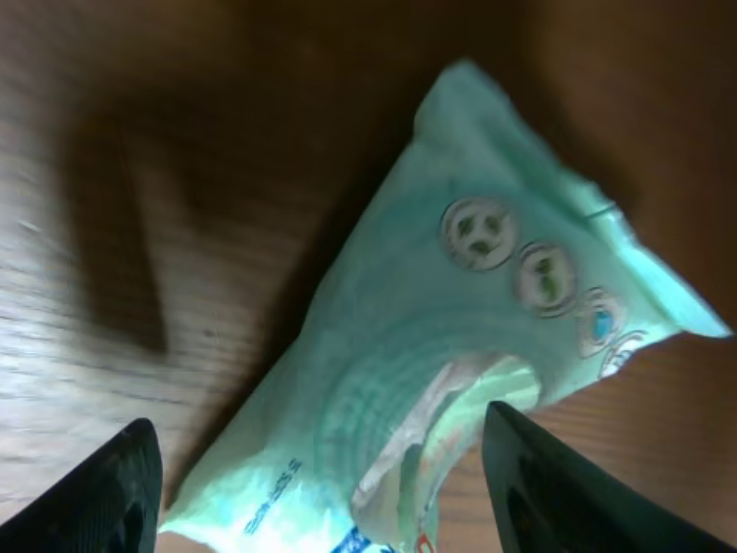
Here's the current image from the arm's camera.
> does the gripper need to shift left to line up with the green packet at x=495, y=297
No.
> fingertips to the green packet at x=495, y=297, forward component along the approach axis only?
Approx. 1.0 centimeters.
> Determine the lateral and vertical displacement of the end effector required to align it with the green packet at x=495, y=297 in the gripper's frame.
3.4 centimeters to the right, 2.9 centimeters up.
